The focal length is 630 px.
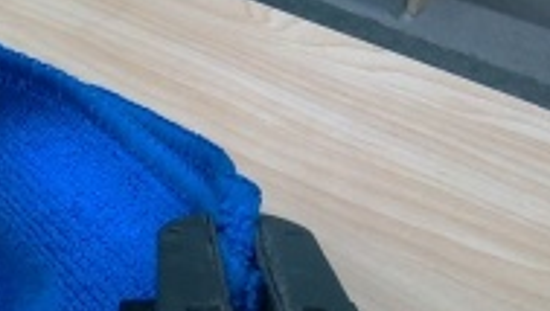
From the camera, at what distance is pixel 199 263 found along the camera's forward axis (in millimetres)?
85

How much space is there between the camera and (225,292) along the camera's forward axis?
0.078 metres

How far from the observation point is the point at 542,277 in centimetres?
27.7

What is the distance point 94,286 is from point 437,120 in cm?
27.3

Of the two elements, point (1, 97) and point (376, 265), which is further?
point (376, 265)

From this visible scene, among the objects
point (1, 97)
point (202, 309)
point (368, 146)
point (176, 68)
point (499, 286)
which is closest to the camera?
point (202, 309)

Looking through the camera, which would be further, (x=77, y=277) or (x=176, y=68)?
(x=176, y=68)

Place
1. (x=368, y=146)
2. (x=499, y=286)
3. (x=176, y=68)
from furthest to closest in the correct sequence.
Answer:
1. (x=176, y=68)
2. (x=368, y=146)
3. (x=499, y=286)

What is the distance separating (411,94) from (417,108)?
12 mm

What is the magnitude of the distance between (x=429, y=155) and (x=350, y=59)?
86mm

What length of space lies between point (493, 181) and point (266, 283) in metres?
0.254

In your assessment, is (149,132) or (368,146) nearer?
(149,132)

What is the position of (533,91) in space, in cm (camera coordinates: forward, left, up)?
(135.8, -50.1, 12.0)

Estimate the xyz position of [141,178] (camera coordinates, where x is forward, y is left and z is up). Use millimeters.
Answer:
(115, 25, -4)

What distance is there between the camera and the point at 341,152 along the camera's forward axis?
0.326 metres

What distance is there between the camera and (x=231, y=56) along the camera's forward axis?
0.381m

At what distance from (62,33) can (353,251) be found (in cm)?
23.4

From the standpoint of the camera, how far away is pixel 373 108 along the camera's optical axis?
0.352 meters

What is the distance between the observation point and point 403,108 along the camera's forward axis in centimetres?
35.4

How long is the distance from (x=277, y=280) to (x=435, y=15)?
5.067 ft

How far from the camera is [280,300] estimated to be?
3.12 inches

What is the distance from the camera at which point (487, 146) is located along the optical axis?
0.335 metres

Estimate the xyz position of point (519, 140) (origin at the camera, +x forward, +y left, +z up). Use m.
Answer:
(0.341, -0.120, 0.006)
